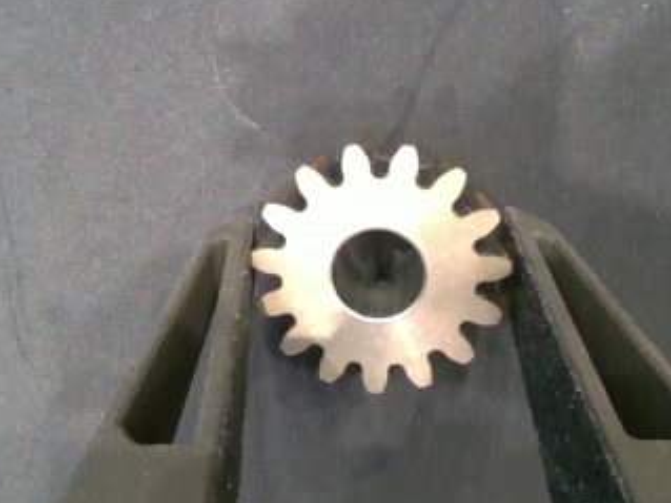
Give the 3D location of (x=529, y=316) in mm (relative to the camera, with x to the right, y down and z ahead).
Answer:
(29, 10, 103)

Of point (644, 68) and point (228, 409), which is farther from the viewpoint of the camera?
point (644, 68)

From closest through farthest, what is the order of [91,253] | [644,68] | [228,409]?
[228,409], [644,68], [91,253]

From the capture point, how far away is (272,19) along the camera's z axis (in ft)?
0.409

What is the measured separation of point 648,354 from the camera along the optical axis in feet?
0.282

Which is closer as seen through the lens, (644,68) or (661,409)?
(661,409)

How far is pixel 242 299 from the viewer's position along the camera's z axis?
98mm

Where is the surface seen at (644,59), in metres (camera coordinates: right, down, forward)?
(0.053, -0.033, 0.120)

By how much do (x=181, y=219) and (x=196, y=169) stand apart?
0.036ft

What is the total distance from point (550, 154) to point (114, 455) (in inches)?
3.59

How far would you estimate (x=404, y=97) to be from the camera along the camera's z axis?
125mm

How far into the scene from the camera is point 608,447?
74 millimetres

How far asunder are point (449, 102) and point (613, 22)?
0.030 m

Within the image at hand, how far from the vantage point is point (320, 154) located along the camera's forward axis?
0.130 metres

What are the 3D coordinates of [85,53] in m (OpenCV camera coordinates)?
(-0.048, -0.038, 0.130)

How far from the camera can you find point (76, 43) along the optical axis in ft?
0.425

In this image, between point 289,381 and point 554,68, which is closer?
point 554,68

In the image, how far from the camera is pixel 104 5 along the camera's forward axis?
0.416ft

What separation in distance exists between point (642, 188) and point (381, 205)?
0.163ft

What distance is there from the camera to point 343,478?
0.149 meters

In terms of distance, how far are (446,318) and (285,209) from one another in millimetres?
33

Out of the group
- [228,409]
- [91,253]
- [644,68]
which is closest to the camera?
[228,409]

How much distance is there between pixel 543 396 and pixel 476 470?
56 millimetres
